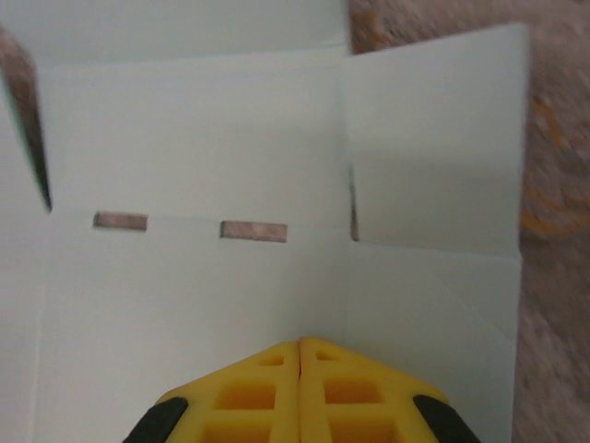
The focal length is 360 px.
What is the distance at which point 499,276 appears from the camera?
0.086 metres

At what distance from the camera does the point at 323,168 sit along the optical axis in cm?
9.7

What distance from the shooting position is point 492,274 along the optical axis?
0.283ft

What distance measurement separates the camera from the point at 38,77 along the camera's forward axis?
12.2 cm

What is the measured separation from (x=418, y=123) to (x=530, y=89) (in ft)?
0.091

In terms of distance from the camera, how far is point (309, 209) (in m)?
0.098

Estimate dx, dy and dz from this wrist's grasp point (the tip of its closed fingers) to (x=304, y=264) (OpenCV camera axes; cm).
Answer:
(0.1, -2.4, 0.4)

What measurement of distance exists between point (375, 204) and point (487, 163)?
0.092 ft

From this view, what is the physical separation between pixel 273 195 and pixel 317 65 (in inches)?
1.47

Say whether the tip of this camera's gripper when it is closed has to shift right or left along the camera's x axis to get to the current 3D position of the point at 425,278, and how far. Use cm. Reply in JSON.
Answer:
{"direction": "right", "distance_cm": 3.1}

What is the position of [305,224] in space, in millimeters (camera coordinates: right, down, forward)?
(3, 1, 98)

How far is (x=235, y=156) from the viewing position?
103mm

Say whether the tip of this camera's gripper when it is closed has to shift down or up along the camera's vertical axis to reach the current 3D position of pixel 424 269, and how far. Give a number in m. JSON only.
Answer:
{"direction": "up", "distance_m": 0.024}

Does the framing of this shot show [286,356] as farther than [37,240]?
No

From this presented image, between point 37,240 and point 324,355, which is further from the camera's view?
point 37,240

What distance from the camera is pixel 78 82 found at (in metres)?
0.117

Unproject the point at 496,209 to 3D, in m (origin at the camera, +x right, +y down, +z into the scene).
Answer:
(0.048, -0.003, 0.086)

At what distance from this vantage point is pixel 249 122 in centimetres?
10.2

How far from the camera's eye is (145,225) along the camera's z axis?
11.0cm

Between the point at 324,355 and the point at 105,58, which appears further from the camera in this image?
the point at 105,58

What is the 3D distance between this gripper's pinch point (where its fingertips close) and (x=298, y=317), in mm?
11

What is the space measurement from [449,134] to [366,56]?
0.098 feet

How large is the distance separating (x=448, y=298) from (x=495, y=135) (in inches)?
1.61

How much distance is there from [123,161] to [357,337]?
0.087m

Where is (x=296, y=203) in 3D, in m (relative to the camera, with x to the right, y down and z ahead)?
(0.000, -0.005, 0.098)
